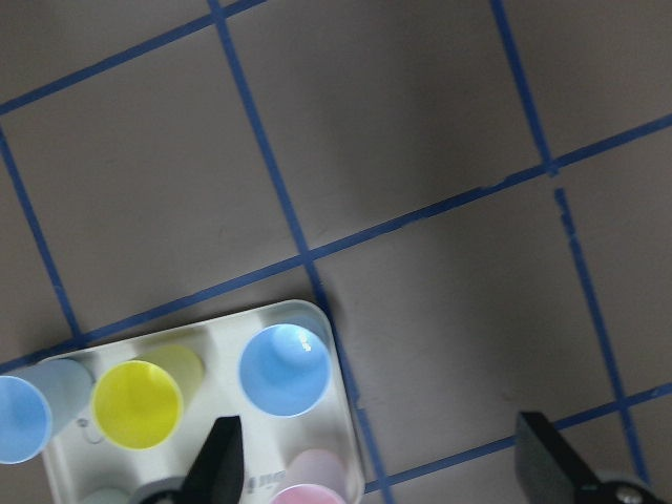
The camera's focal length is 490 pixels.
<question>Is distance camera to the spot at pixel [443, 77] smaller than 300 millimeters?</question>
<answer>Nope.</answer>
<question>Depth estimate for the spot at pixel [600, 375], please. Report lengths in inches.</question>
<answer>Roughly 18.4 inches.</answer>
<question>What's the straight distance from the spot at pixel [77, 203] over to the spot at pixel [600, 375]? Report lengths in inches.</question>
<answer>Roughly 21.0 inches.</answer>
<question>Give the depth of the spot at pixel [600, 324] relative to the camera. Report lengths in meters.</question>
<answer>Roughly 0.462 meters.</answer>
